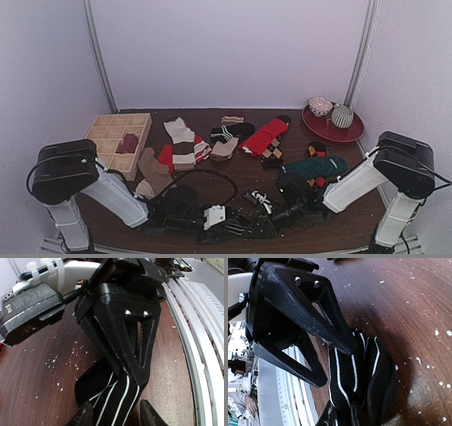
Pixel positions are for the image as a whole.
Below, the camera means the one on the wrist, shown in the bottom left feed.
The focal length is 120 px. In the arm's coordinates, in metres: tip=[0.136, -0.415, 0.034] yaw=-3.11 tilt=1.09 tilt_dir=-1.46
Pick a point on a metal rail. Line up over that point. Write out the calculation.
Metal rail: pixel (196, 363)
Where the gripper would land: (116, 405)
Gap right in the picture ≈ 0.099 m
Gap up in the picture ≈ 0.044 m
Picture right, in the arm's axes = (cos(yaw), sin(yaw)) = (cos(-3.11), sin(-3.11)) = (-1.000, -0.032)
Picture up, in the arm's axes = (-sin(yaw), cos(yaw)) = (0.032, -1.000)
Move = gap right × picture right + gap up × picture up = 0.099 × (-1.000, -0.032) + 0.044 × (0.032, -1.000) = (-0.098, -0.047) m
Target = tip + move = (0.136, -0.415) + (-0.098, -0.047) = (0.038, -0.462) m
Distance to move = √((-0.098)² + (-0.047)²) = 0.109 m
Lined up before moving (within 0.02 m)? 0.109 ≥ 0.02, so no
